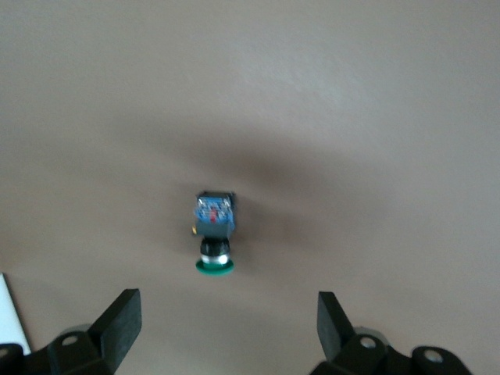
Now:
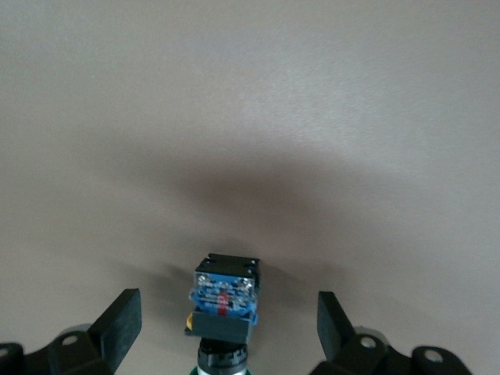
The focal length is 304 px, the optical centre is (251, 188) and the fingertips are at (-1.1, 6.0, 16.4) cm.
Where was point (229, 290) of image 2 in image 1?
[216, 208]
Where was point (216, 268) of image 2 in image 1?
[208, 195]
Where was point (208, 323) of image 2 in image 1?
[205, 227]
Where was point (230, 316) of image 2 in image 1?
[218, 223]
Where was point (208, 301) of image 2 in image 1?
[205, 215]
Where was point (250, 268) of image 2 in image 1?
[228, 195]
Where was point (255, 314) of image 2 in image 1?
[232, 221]
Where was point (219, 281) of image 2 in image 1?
[210, 203]
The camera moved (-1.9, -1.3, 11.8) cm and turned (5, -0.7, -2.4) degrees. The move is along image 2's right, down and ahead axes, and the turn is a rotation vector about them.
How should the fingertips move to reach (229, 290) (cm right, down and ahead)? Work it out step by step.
Match in image 1: (216, 208)
Lens distortion: small
Without the rotation = (216, 208) rotated by (-5, 0.7, 2.4) degrees = (218, 233)
Parallax in y = 233 - 290 = -57 px
Pixels from centre = 233 - 188 = 45 px
Depth = (focal length · move down - pixels from centre · move ahead) / parallax = (304 · (-1.3) - 45 · 11.8) / (-57) = (-395.2 - 531) / (-57) = -926.2 / (-57) = 16.2 cm
Right of the camera = (x - centre x) · depth / focal length = (229 - 251) · 16.2 / 304 = -1.2 cm
Down from the camera = (y - centre y) · depth / focal length = (290 - 188) · 16.2 / 304 = 5.4 cm
Offset = (right, down, depth) - fingertips = (-1.2, 5.4, 16.2) - (-1.1, 6.0, 16.4) = (-0.1, -0.6, -0.2) cm
Is that point where the fingertips would close? yes
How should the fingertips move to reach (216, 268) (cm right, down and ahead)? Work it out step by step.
Match in image 1: (208, 195)
Lens distortion: small
Without the rotation = (208, 195) rotated by (-5, 0.7, 2.4) degrees = (211, 220)
Parallax in y = 220 - 268 = -48 px
Pixels from centre = 220 - 188 = 32 px
Depth = (focal length · move down - pixels from centre · move ahead) / parallax = (304 · (-1.3) - 32 · 11.8) / (-48) = (-395.2 - 377.6) / (-48) = -772.8 / (-48) = 16.1 cm
Right of the camera = (x - centre x) · depth / focal length = (216 - 251) · 16.1 / 304 = -1.9 cm
Down from the camera = (y - centre y) · depth / focal length = (268 - 188) · 16.1 / 304 = 4.2 cm
Offset = (right, down, depth) - fingertips = (-1.9, 4.2, 16.1) - (-1.1, 6.0, 16.4) = (-0.8, -1.8, -0.3) cm
Is that point where the fingertips would close? maybe
